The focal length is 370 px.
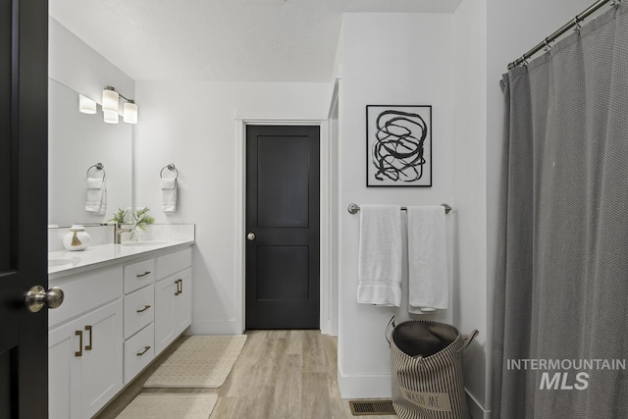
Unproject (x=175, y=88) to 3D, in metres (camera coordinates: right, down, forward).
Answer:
(-1.27, -1.11, 3.36)

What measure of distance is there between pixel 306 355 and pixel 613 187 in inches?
91.7

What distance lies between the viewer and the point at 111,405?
6.97 ft

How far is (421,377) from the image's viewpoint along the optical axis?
1.80m

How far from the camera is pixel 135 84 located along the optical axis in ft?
11.0

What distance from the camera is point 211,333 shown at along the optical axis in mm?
3340

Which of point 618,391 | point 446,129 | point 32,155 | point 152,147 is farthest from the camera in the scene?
point 152,147

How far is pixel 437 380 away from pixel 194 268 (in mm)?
2325

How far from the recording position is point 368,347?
2.21 m

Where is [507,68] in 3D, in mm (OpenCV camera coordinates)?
(935, -682, 1771)

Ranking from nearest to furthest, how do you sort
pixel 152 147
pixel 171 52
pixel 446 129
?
pixel 446 129 → pixel 171 52 → pixel 152 147

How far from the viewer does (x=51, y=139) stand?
2338mm

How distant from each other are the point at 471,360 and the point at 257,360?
1530 millimetres

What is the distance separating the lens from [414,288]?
212 centimetres

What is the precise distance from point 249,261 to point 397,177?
1.80 m

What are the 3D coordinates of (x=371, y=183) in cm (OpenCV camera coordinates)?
(35, -15, 222)

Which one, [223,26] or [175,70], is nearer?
[223,26]

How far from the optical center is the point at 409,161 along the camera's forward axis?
223 centimetres

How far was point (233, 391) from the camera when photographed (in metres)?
2.29

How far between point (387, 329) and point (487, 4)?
180cm

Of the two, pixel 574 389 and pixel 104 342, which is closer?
pixel 574 389

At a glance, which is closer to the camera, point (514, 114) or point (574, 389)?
point (574, 389)

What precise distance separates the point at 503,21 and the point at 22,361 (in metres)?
2.25
